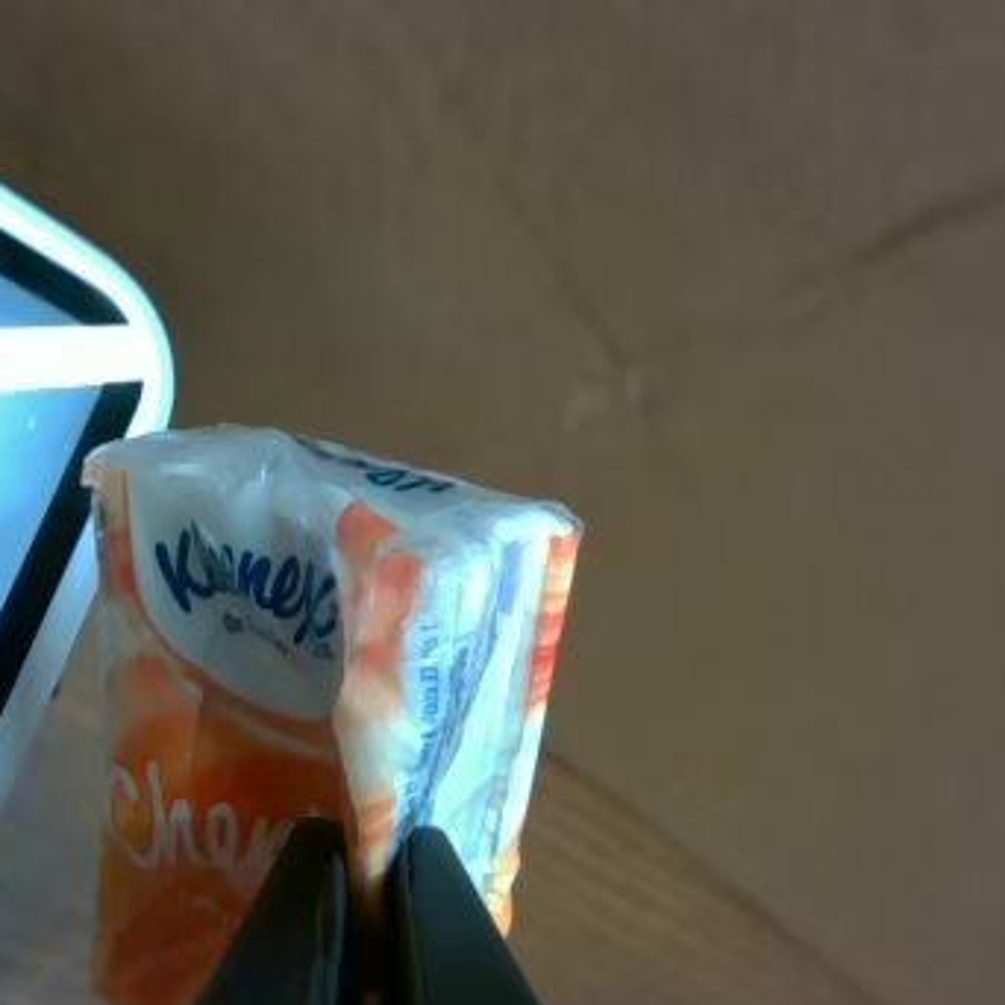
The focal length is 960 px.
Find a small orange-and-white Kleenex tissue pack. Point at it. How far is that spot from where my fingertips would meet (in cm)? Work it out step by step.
Where the fingertips would meet: at (380, 875), depth ≈ 9.5 cm
Small orange-and-white Kleenex tissue pack: at (336, 592), depth ≈ 8.9 cm
Ahead = object depth - fingertip depth = 8.9 - 9.5 = -0.6 cm
Right of the fingertips ≈ -0.4 cm
Down from the fingertips ≈ -2.9 cm
Total distance = √(ahead² + right² + down²) = √((-0.6)² + (-0.4)² + (-2.9)²) = 3.0 cm
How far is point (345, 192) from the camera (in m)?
0.195
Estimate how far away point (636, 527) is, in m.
0.245
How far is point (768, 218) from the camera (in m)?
0.175
